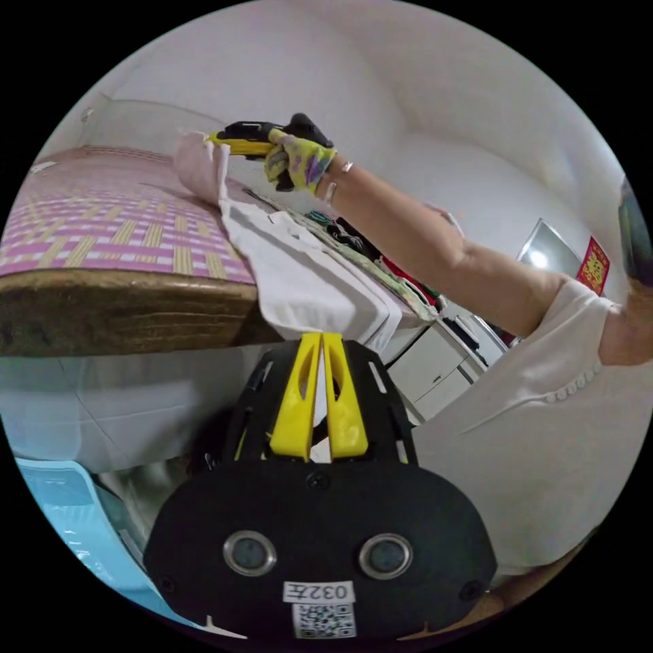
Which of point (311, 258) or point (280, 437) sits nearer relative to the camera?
point (280, 437)

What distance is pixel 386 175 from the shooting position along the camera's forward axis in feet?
6.445

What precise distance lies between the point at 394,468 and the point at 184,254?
19.0 cm

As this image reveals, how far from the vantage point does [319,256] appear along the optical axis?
1.246ft

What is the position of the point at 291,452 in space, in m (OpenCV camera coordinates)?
(-0.013, 0.043, 0.060)

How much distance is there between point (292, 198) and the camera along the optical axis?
181.5 centimetres

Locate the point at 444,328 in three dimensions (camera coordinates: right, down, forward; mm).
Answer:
(970, -44, 1433)

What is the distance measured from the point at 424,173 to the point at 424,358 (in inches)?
87.13

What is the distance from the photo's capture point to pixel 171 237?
5.02 inches

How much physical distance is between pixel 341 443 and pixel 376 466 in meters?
0.017

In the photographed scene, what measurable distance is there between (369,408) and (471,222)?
7.736 feet

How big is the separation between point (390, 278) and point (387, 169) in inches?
91.28

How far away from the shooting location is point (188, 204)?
0.707ft

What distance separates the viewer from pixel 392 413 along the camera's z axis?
0.073 m

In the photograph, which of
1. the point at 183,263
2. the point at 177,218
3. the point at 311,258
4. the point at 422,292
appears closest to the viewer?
the point at 183,263

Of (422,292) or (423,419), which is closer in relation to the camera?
(422,292)

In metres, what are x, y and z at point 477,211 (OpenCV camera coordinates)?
(1.583, -1.298, 1.402)

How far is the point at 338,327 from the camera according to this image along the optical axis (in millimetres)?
275

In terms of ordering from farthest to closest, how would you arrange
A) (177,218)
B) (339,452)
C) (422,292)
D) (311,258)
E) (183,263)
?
(422,292) > (311,258) > (177,218) > (183,263) > (339,452)

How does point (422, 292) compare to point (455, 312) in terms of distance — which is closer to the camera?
point (422, 292)

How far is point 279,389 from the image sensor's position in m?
0.081

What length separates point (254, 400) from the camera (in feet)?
0.247

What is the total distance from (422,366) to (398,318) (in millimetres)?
1307
